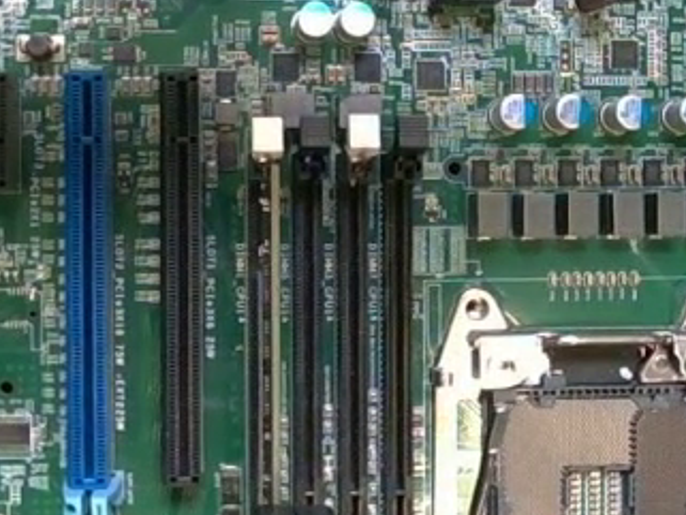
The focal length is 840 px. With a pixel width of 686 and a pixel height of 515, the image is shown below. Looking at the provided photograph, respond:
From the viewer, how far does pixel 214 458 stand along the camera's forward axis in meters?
0.192

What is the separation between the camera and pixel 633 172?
205mm

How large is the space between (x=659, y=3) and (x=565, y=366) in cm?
8.8

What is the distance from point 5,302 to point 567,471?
0.135 metres

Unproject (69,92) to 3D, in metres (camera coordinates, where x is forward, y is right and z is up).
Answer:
(0.173, -0.058, 0.035)

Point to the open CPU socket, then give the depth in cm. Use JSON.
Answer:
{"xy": [599, 496], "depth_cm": 20.6}

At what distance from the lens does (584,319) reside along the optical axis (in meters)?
0.205

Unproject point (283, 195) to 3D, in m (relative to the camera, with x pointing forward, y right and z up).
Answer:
(0.189, -0.014, 0.014)

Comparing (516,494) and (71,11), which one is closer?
(71,11)

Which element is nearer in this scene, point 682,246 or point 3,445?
point 3,445

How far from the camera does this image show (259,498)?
0.191m

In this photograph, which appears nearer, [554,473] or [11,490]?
[11,490]

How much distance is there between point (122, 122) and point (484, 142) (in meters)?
0.083

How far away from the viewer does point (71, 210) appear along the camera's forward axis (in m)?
0.175

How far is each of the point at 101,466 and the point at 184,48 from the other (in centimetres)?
9.5

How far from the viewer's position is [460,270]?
7.85 inches

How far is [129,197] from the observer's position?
0.609 ft

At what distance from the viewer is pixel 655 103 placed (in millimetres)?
206
